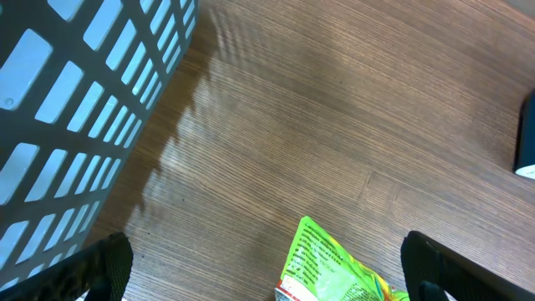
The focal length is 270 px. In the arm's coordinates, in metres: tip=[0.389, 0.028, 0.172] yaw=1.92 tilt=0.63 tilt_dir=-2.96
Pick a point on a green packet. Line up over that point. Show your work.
Green packet: pixel (323, 275)
Spot straight below the gripper: (245, 213)
Gap right in the picture: about 0.073 m
Gap up in the picture: about -0.055 m
Picture right, in the arm's axes = (cos(yaw), sin(yaw)) = (cos(1.92), sin(1.92)) = (-0.342, 0.940)
Picture up, in the arm's axes = (-sin(yaw), cos(yaw)) = (-0.940, -0.342)
Move = gap right * picture right + gap up * picture up = 0.073 * (-0.342, 0.940) + (-0.055) * (-0.940, -0.342) = (0.027, 0.087) m
New position = tip + move = (0.389, 0.028) + (0.027, 0.087) = (0.416, 0.115) m
Distance to move = sqrt(0.027^2 + 0.087^2) = 0.091 m
Lined up already (within 0.02 m)? 0.091 >= 0.02, so no
